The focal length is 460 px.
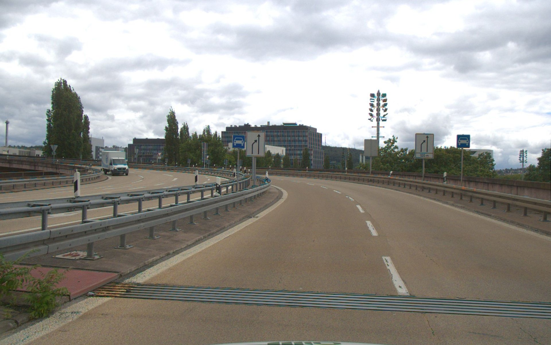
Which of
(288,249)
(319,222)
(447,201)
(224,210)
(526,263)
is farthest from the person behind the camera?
(447,201)

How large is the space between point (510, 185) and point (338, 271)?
14312 millimetres

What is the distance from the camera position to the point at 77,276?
639cm

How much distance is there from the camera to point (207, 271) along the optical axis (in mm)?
7387

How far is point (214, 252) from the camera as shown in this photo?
29.8 feet

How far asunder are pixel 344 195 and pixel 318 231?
15408 millimetres

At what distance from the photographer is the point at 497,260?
8.64 metres

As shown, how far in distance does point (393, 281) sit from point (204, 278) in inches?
111

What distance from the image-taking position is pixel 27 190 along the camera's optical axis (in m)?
33.8

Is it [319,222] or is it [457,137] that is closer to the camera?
[319,222]

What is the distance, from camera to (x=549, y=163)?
66527mm

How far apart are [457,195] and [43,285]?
2324cm

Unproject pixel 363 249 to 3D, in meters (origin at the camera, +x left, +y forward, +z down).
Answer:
(-1.73, 9.59, 1.58)

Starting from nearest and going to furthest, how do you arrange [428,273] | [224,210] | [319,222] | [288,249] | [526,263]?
[428,273], [526,263], [288,249], [319,222], [224,210]

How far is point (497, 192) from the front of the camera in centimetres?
2038

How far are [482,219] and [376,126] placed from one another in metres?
61.7

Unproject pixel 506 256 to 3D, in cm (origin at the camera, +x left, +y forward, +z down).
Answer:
(-441, 903, 161)

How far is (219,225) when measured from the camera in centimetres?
1317

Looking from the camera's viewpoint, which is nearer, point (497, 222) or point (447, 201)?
point (497, 222)

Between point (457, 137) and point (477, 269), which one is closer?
point (477, 269)

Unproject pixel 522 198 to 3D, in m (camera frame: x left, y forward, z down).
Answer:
(-7.83, 14.99, 0.87)

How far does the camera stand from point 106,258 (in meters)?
7.84

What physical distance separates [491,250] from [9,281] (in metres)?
8.71
